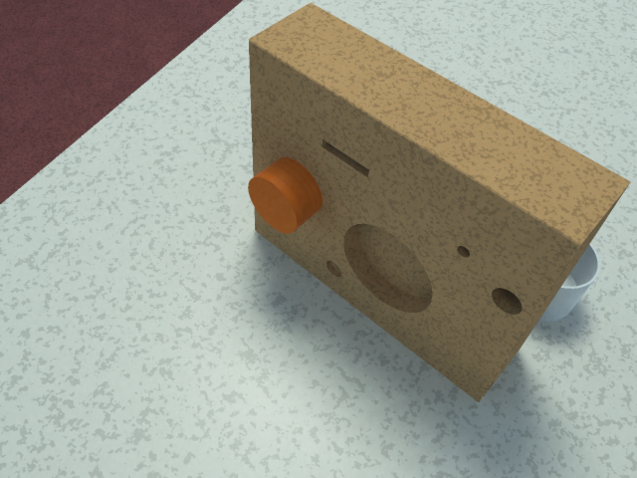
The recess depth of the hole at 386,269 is 0.012m.
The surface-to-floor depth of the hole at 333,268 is 0.003m.
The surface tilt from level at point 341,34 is 0°.
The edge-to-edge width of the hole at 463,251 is 0.006m.
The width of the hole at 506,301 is 0.014m.
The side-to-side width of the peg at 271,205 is 0.032m.
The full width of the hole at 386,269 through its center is 0.053m.
